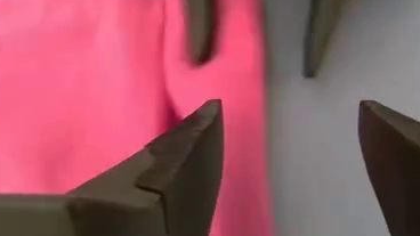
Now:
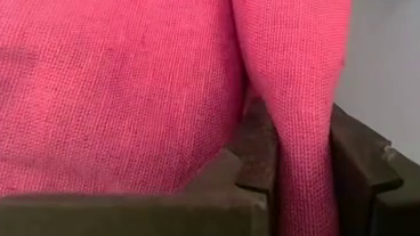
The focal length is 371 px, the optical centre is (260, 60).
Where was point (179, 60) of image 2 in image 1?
hidden
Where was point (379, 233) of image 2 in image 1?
on the gripper
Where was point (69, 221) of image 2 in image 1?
on the gripper
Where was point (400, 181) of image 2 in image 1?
on the gripper
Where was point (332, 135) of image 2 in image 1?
on the gripper
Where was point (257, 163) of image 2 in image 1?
on the gripper
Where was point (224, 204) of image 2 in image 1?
on the gripper
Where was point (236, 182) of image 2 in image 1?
on the gripper
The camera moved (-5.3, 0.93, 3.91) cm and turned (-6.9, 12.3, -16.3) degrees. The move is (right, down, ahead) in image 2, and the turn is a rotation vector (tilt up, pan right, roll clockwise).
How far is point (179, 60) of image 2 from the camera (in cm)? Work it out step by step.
Match in image 1: hidden, so can't triangulate
Depth ≈ 10.9 cm
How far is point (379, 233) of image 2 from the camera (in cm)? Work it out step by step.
Match in image 1: it moves with the camera, so can't triangulate
Depth ≈ 5.6 cm
